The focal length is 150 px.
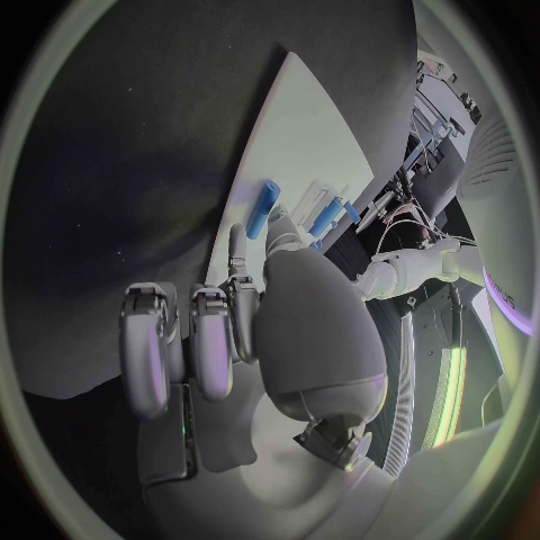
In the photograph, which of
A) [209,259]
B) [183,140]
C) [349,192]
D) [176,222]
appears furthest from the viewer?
[349,192]

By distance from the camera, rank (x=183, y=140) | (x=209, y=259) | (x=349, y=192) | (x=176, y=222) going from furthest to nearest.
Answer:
(x=349, y=192)
(x=209, y=259)
(x=176, y=222)
(x=183, y=140)

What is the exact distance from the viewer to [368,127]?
5.64 inches

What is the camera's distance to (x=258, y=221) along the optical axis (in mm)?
133

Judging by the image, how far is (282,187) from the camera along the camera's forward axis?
14.0cm

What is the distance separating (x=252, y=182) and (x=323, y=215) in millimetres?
134

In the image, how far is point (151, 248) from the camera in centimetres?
9.8

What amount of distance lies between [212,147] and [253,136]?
0.089 ft

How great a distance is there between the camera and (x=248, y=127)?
80 millimetres

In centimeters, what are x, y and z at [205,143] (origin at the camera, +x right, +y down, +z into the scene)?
(-3.5, -5.9, 7.2)

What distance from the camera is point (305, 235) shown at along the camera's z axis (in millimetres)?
298

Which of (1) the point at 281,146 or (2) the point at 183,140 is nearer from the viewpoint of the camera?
(2) the point at 183,140

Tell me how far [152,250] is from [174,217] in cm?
3.0

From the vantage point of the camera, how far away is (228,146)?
0.273 ft

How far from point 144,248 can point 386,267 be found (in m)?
0.491

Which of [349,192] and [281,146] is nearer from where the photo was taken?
[281,146]

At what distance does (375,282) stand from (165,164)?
455mm

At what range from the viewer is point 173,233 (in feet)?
0.343

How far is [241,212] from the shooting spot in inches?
5.12

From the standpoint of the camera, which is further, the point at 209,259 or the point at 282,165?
the point at 209,259

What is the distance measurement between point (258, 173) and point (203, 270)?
109 mm

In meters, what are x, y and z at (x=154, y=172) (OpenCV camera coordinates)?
(-0.062, -0.043, 0.064)

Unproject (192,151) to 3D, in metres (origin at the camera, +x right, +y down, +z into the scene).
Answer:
(-0.042, -0.054, 0.071)
